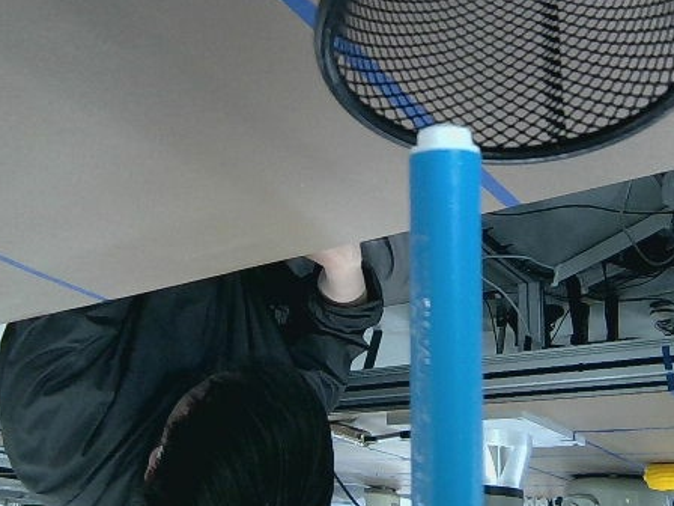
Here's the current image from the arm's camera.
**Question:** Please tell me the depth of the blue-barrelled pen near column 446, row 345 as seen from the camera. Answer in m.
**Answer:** About 0.127 metres.

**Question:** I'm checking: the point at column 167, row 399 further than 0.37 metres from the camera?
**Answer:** yep

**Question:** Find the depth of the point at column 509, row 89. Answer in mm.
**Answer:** Somewhere near 192 millimetres.

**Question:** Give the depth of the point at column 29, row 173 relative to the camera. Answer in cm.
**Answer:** About 44.7 centimetres.

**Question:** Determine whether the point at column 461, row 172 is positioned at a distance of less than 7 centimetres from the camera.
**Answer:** nope

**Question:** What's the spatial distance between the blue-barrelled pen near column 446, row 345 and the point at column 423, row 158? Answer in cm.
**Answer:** The distance is about 3.4 centimetres.

